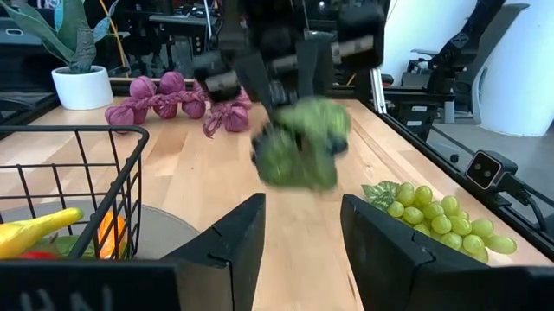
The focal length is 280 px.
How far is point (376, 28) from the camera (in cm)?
24.6
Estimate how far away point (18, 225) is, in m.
0.19
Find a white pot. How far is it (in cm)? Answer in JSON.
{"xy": [83, 90], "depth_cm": 63.6}
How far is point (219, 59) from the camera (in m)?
0.27
